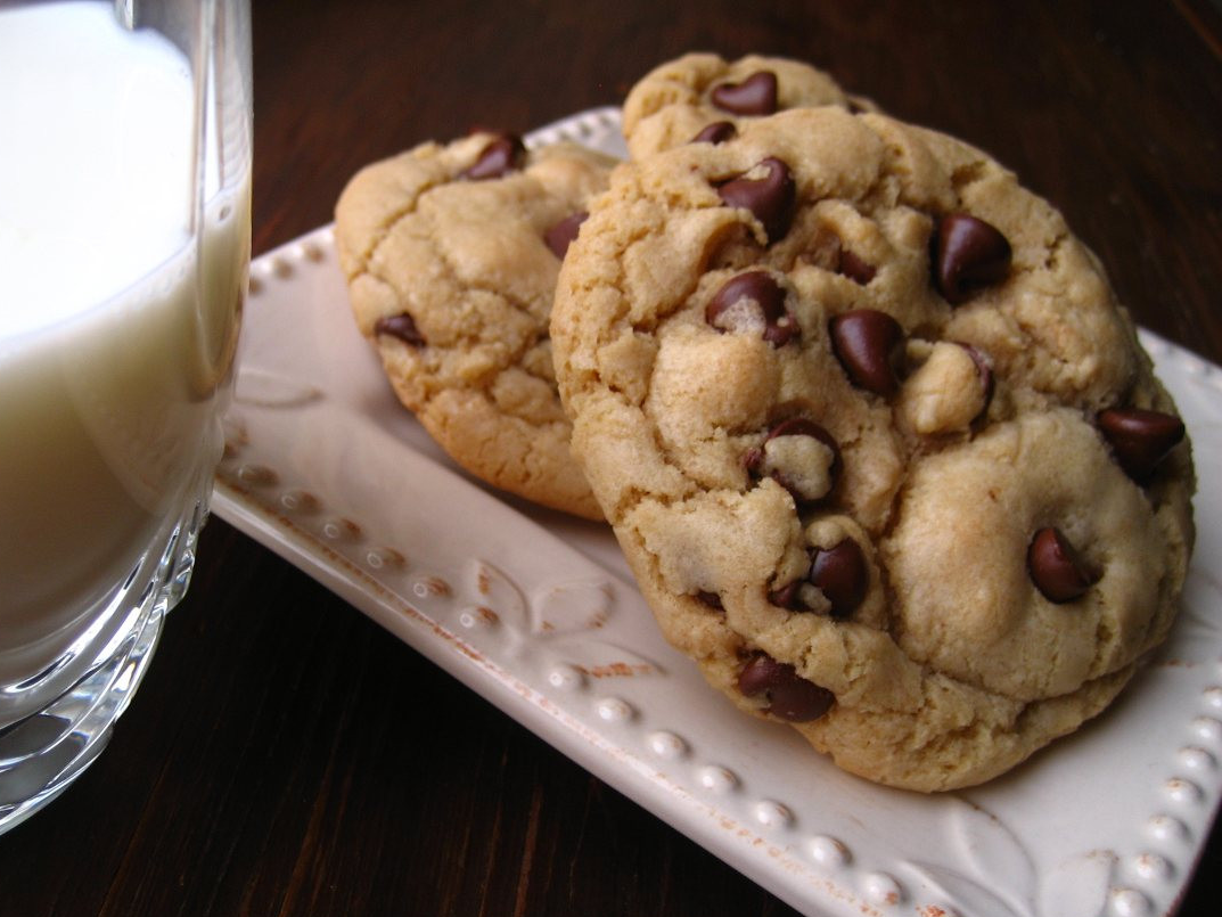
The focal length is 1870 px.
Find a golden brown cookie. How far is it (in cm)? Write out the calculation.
Pixel: (472, 297)
Endpoints: (444, 147), (513, 491)
Size in pixels = sqrt((513 - 444)**2 + (491 - 147)**2) = 351 px
True size ~ 5.0 cm
Distance = focal length * true size / size in pixels = 1870 * 5.0 / 351 = 26.6 cm
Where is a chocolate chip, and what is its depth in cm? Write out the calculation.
Pixel: (784, 689)
Endpoints: (741, 669), (827, 711)
Size in pixels = sqrt((827 - 741)**2 + (711 - 669)**2) = 96 px
True size ~ 1.1 cm
Distance = focal length * true size / size in pixels = 1870 * 1.1 / 96 = 21.4 cm
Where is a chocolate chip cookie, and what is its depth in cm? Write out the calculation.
Pixel: (874, 441)
Endpoints: (661, 156), (1081, 720)
Size in pixels = sqrt((1081 - 661)**2 + (720 - 156)**2) = 703 px
True size ~ 8.7 cm
Distance = focal length * true size / size in pixels = 1870 * 8.7 / 703 = 23.1 cm
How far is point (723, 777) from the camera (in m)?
0.217
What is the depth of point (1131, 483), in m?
0.243
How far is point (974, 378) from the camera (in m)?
0.234
